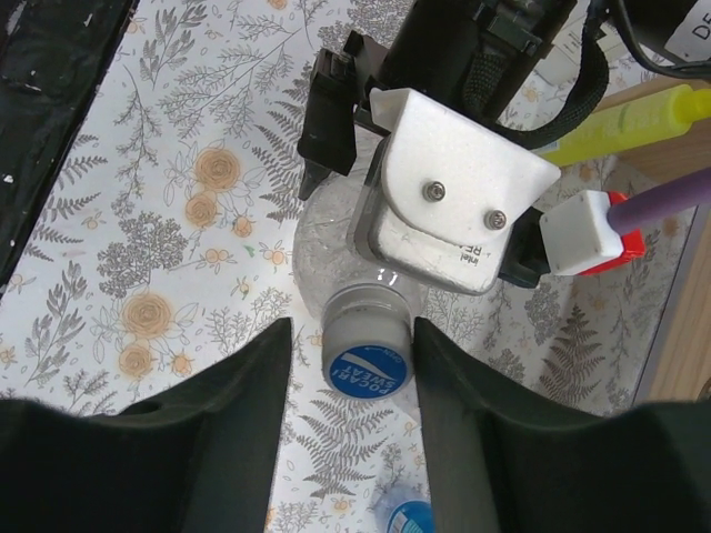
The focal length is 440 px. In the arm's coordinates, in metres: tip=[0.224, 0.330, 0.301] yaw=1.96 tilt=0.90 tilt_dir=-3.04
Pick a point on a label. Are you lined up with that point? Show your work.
Label: at (367, 371)
Going straight down, the gripper lands at: (351, 327)
Offset right in the image ≈ 0.000 m
Offset up in the image ≈ -0.012 m
Image right, in the arm's axes = (cos(yaw), sin(yaw)) = (cos(1.96), sin(1.96)) = (-0.379, 0.925)
Image up, in the arm's axes = (-sin(yaw), cos(yaw)) = (-0.925, -0.379)
Move = offset right · image right + offset up · image up = 0.000 · (-0.379, 0.925) + (-0.012) · (-0.925, -0.379) = (0.011, 0.005) m
Goal = tip + move = (0.224, 0.330) + (0.011, 0.005) = (0.235, 0.335) m
Distance to move = √(0.011² + 0.005²) = 0.012 m
Lined up (within 0.02 m)? 0.012 < 0.02, so yes
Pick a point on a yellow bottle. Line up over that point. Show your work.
Yellow bottle: at (662, 116)
Going straight down, the gripper lands at: (351, 327)
Offset right in the image ≈ 0.308 m
Offset up in the image ≈ 0.143 m
Image right, in the arm's axes = (cos(yaw), sin(yaw)) = (cos(1.96), sin(1.96)) = (-0.379, 0.925)
Image up, in the arm's axes = (-sin(yaw), cos(yaw)) = (-0.925, -0.379)
Move = offset right · image right + offset up · image up = 0.308 · (-0.379, 0.925) + 0.143 · (-0.925, -0.379) = (-0.249, 0.231) m
Goal = tip + move = (0.224, 0.330) + (-0.249, 0.231) = (-0.025, 0.561) m
Distance to move = √((-0.249)² + 0.231²) = 0.340 m
Already lined up (within 0.02 m)? 0.340 ≥ 0.02, so no
